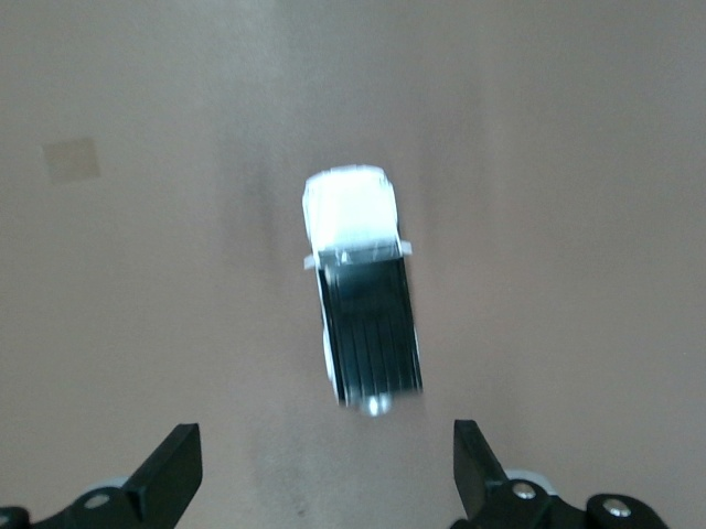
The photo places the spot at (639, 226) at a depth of 264 millimeters.
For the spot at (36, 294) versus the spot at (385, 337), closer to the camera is the spot at (385, 337).
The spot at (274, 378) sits 255 millimeters from the camera.
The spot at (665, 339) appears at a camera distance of 267 millimeters.
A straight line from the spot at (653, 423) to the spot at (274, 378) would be 239 millimeters long.
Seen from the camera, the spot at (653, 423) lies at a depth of 268 millimeters.
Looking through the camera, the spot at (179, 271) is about 251 millimeters away.
